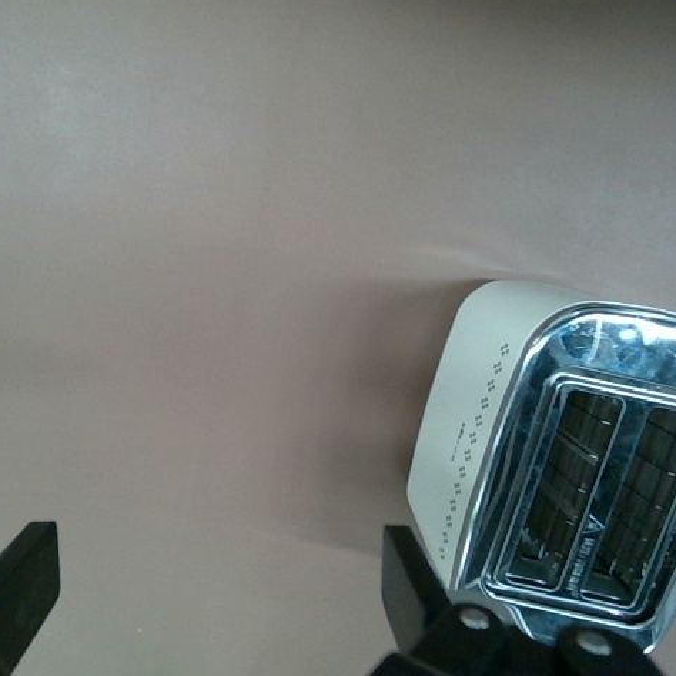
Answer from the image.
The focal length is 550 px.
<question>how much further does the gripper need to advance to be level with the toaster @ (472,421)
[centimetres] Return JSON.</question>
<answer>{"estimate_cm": 23.0}</answer>
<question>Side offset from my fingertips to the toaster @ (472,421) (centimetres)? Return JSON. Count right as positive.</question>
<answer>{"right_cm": 16.5}</answer>
